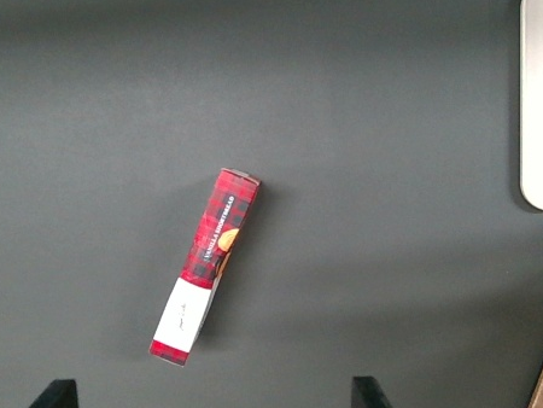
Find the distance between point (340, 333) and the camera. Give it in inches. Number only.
22.5
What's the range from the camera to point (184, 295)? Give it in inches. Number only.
18.9
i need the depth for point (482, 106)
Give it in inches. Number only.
21.8
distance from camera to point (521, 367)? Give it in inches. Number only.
22.7
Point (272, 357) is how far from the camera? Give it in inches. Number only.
22.5
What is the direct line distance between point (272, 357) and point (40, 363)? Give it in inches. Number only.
11.6
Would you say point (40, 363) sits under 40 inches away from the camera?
yes
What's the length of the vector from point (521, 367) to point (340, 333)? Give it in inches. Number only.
8.9
